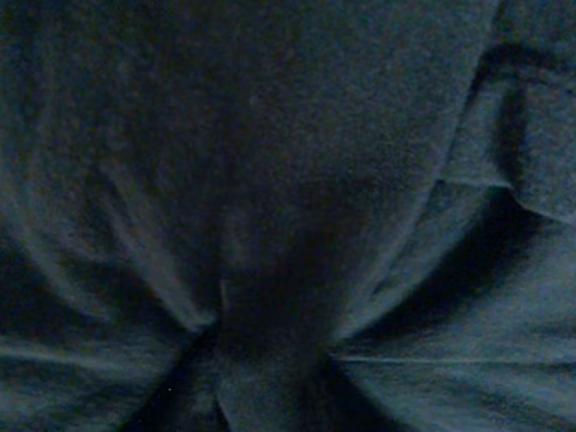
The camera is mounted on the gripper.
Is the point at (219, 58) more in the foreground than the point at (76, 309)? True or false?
true
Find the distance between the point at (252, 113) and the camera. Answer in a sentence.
From the lens, the point at (252, 113) is about 3.6in away.
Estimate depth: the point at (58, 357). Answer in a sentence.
The point at (58, 357) appears at a camera distance of 4.5in.
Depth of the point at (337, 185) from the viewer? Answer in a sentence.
The camera sees the point at (337, 185) at a depth of 3.8in.
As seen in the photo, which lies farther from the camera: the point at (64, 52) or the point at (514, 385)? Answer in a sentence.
Out of the point at (64, 52) and the point at (514, 385), the one further from the camera is the point at (514, 385).
